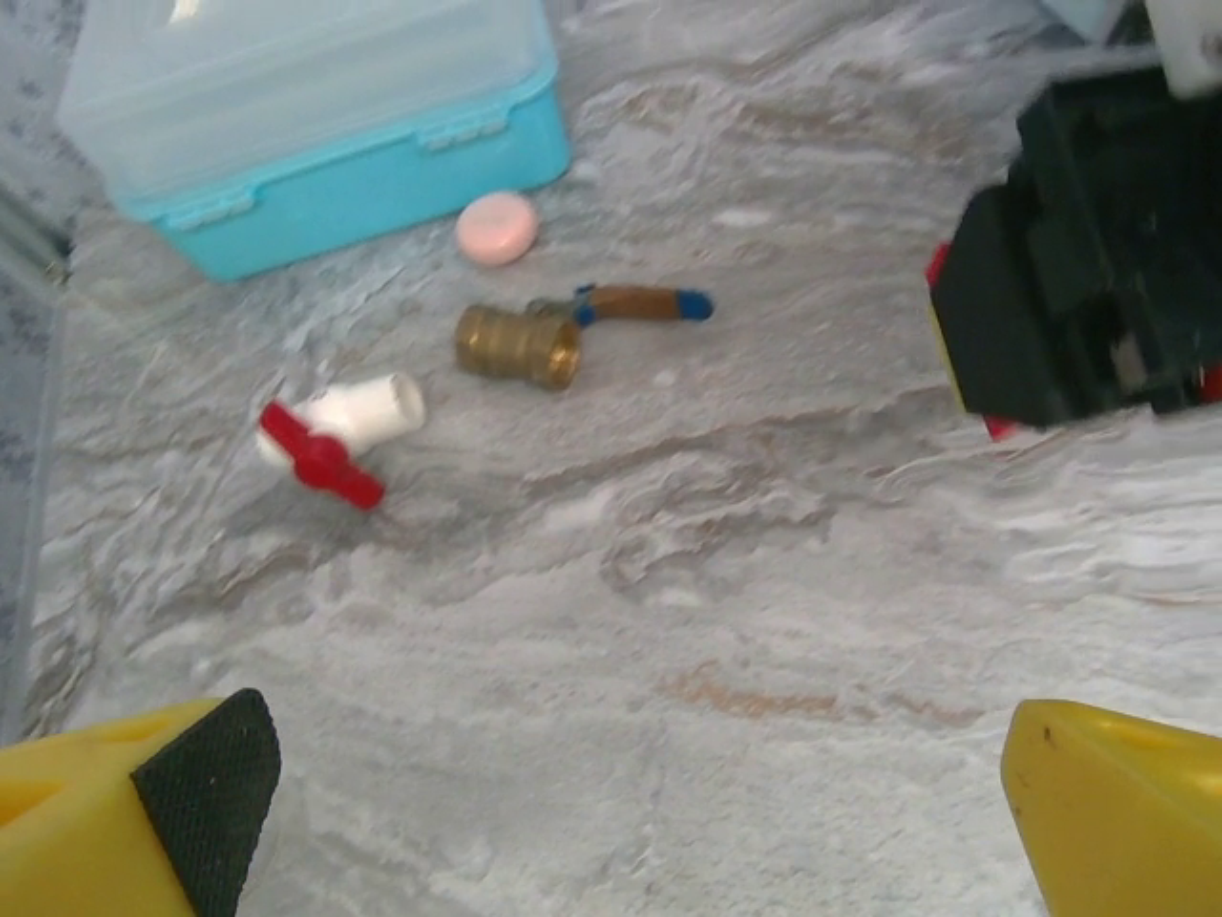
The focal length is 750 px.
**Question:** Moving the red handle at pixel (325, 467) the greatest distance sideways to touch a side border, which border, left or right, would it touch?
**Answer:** right

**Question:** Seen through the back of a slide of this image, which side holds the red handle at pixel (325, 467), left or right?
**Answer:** right

